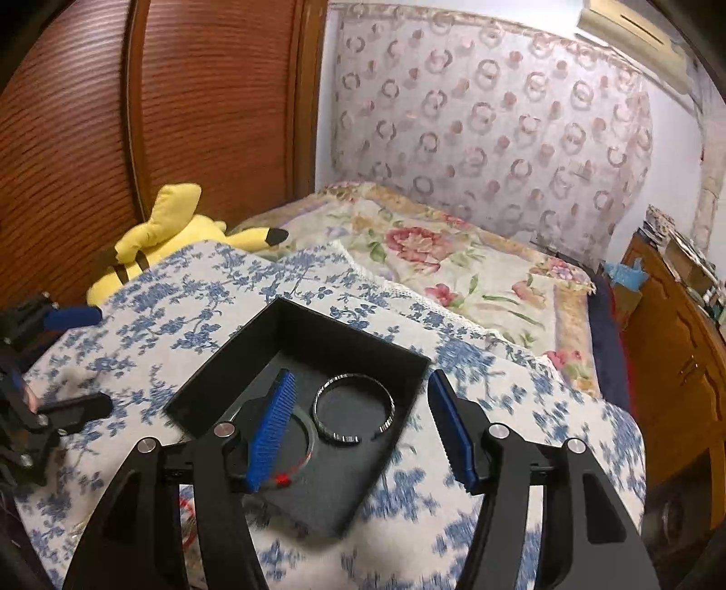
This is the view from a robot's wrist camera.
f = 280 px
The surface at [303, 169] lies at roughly 1.41 metres from the camera.
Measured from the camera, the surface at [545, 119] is 1.17 metres away.
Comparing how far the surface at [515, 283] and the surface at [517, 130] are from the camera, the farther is the surface at [517, 130].
